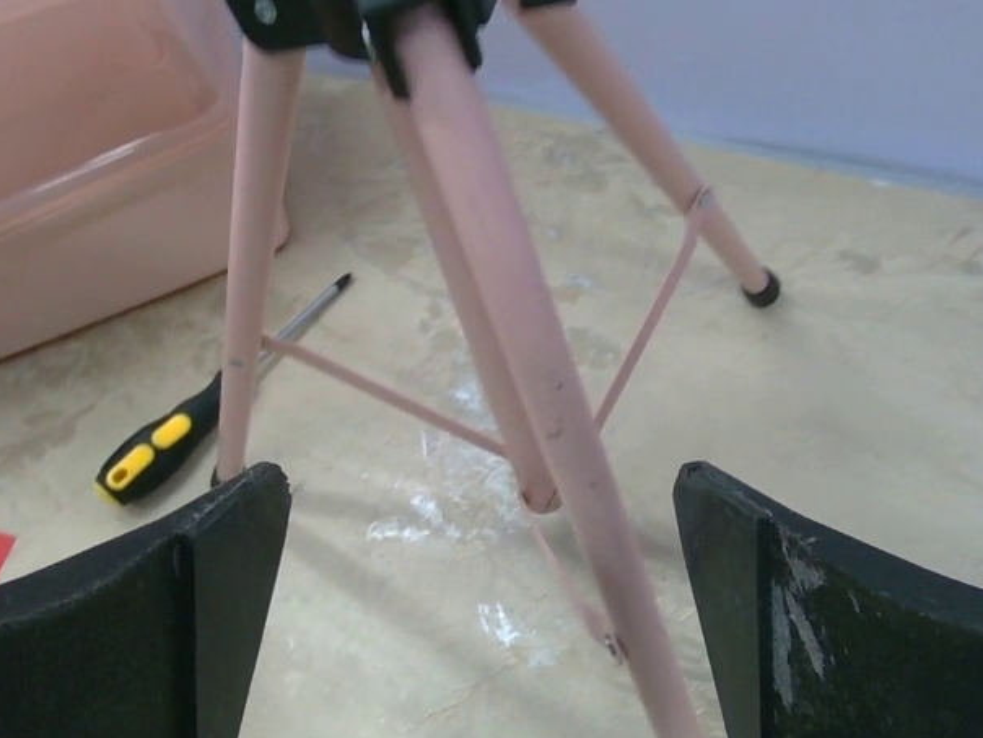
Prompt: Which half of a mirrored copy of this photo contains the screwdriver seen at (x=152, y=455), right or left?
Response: right

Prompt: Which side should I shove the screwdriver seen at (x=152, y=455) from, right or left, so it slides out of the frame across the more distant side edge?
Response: left

